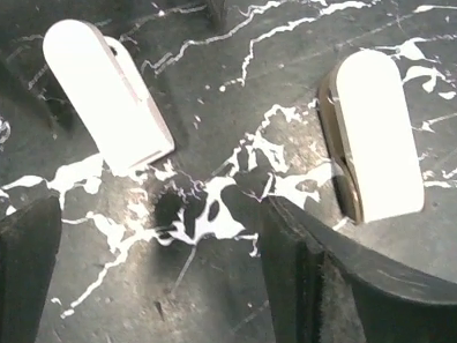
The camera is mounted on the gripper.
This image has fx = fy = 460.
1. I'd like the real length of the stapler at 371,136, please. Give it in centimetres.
6.2 centimetres end to end.
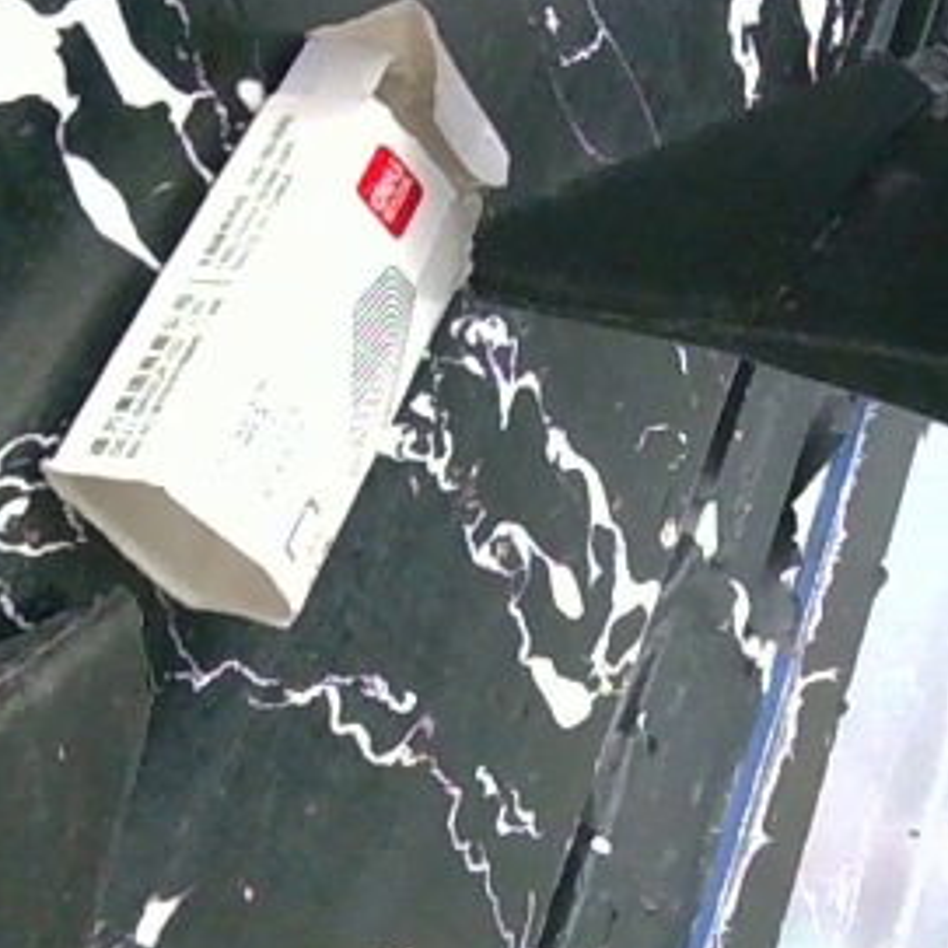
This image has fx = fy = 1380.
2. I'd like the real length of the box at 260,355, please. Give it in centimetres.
7.0 centimetres end to end.
